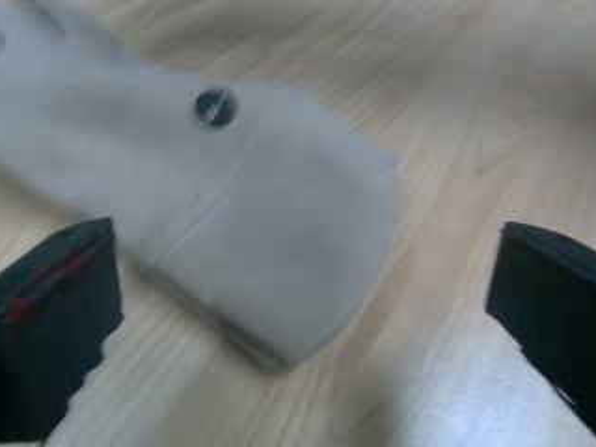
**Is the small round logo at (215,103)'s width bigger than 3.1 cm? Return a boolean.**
false

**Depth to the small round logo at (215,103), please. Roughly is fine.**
roughly 14 cm

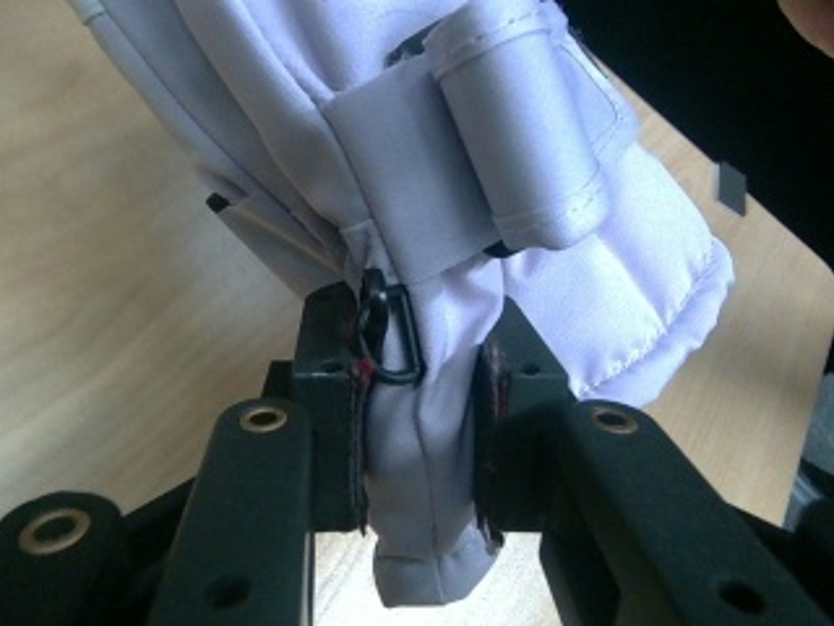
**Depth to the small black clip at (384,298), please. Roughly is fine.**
roughly 8 cm

